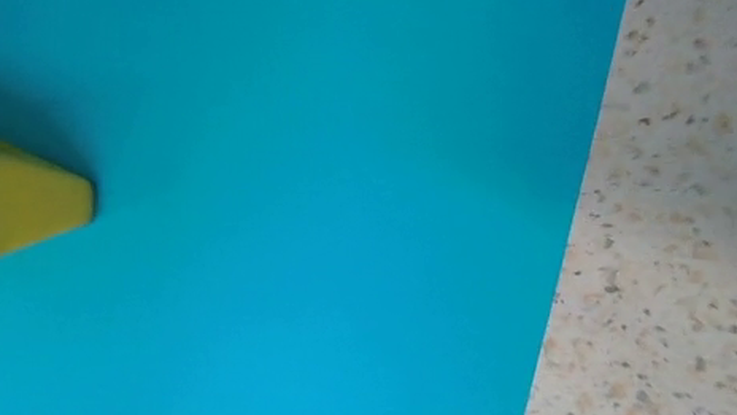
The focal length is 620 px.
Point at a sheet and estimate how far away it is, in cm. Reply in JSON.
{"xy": [285, 209], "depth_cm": 20.7}
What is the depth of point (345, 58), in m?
0.198
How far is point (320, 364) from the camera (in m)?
0.207
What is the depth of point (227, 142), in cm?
20.6
